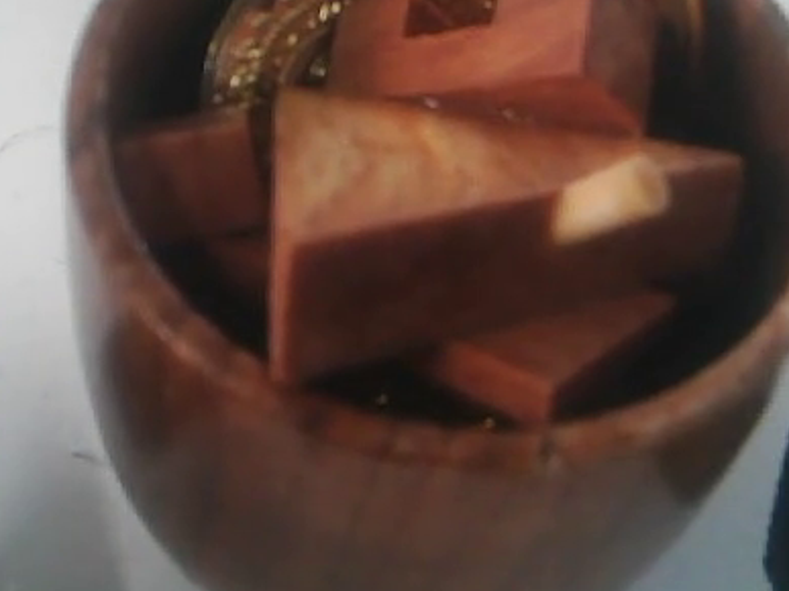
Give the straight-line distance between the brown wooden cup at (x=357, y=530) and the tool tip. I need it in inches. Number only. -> 1.8
